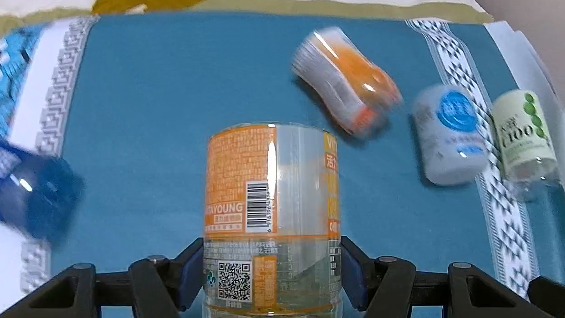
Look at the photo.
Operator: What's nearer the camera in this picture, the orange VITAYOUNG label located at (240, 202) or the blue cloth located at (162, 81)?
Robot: It looks like the orange VITAYOUNG label is nearer.
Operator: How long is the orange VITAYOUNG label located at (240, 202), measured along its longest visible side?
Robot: close to 3.9 cm
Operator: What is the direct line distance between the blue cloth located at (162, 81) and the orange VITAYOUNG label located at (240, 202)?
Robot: I get 21.6 cm.
